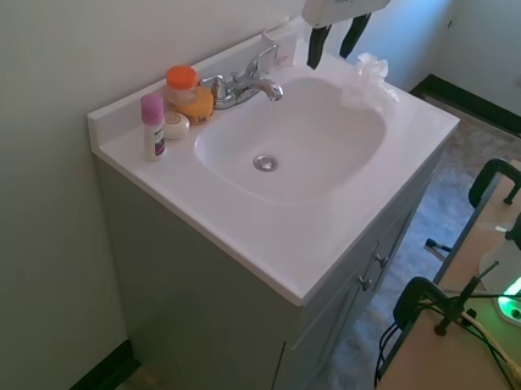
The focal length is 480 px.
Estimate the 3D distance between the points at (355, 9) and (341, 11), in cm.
3.8
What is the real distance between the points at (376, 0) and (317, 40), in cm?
12.5
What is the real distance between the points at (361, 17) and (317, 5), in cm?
14.7
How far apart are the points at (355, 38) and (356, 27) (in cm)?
2.2
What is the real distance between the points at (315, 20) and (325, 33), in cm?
5.8
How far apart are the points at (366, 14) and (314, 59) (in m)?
0.123
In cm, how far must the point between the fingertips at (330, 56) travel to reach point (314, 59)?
5.1
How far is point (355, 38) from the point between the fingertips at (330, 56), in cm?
5.7
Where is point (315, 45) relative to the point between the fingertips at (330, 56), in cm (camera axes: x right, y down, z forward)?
-3.1, -0.6, -5.8
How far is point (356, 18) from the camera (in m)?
0.868
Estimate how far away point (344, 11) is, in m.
0.791
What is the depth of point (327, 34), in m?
0.817
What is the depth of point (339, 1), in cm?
76.3
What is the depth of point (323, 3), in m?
0.738
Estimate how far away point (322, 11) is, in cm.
75.0
